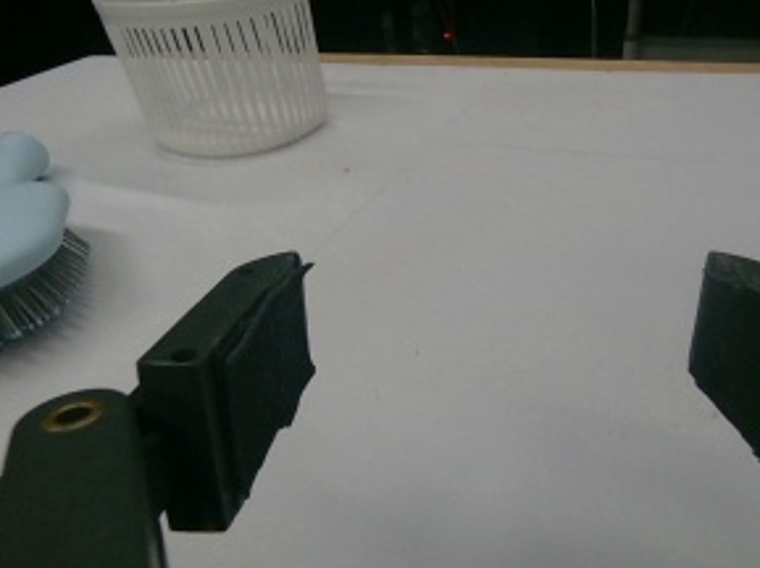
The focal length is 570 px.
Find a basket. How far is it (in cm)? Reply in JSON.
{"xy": [209, 30], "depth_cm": 31.2}
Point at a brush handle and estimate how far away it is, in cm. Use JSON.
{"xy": [14, 164], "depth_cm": 31.6}
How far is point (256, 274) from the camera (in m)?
0.09
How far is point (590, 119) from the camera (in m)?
0.36
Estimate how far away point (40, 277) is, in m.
0.23
